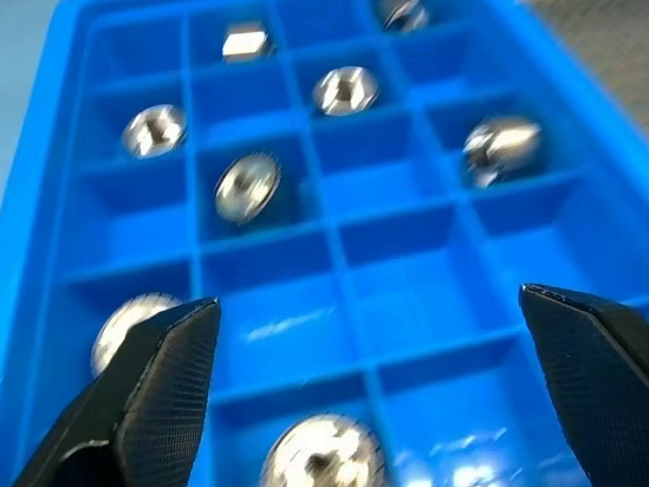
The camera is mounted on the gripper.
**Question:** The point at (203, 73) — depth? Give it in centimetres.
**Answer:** about 22.9cm

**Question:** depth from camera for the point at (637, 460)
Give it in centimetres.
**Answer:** about 6.7cm

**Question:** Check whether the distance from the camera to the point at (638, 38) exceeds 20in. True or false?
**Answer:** false

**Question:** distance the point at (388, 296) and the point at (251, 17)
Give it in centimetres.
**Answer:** about 16.7cm

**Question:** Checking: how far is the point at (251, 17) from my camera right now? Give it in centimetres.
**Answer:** about 25.0cm

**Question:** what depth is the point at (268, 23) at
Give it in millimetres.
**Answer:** about 253mm

